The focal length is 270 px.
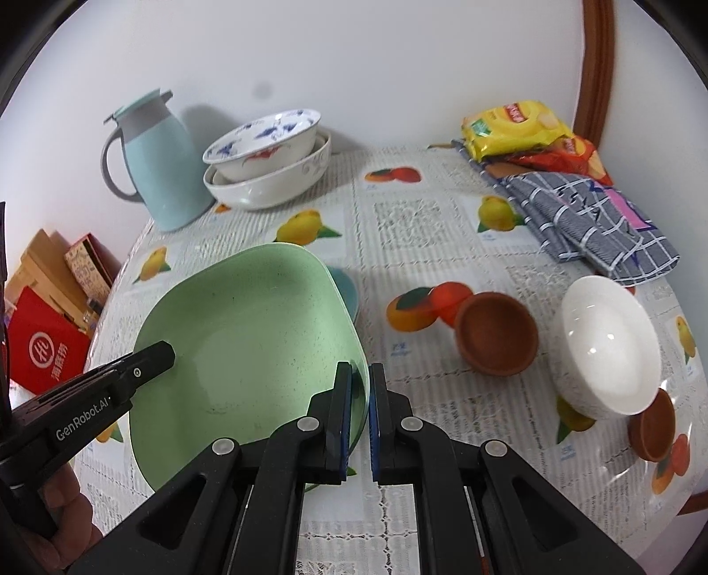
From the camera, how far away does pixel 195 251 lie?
12.82 inches

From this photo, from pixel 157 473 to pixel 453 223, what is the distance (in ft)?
1.17

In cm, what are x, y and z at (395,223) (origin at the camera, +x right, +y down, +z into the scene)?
(4.1, -9.1, 30.6)

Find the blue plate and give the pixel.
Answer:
(346,288)

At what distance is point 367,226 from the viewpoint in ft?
1.01

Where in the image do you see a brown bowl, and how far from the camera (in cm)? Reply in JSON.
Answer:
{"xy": [496, 332], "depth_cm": 20.3}

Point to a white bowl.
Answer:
(605, 345)

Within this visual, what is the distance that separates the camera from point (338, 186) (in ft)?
1.20

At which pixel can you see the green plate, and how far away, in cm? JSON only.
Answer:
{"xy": [248, 335], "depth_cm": 15.8}

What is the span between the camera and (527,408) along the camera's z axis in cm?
17.5

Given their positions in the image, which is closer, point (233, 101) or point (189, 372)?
point (189, 372)

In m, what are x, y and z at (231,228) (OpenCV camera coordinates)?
(-0.180, -0.103, 0.343)

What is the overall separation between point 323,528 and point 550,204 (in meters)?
0.38

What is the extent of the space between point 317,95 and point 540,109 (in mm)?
374

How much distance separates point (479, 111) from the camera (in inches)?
15.61

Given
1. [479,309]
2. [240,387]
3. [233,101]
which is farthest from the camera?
[233,101]

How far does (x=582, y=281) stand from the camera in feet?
0.55

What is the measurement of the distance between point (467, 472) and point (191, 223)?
0.47 metres

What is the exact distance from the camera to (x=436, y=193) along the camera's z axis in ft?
1.10

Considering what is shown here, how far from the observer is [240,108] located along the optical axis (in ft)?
1.16

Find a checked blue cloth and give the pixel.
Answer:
[588,212]

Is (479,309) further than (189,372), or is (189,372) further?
(479,309)

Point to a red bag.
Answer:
(45, 350)
